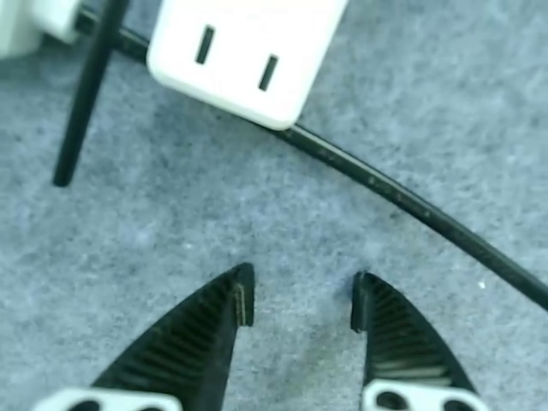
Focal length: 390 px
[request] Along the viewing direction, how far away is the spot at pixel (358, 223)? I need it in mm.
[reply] roughly 114 mm
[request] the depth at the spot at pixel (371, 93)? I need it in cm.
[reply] roughly 10 cm
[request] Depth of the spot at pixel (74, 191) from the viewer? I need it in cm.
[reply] roughly 11 cm
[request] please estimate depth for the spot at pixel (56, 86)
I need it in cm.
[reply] roughly 10 cm
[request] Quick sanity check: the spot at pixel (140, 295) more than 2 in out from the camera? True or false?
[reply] true
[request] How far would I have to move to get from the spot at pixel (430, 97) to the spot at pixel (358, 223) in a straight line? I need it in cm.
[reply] roughly 4 cm
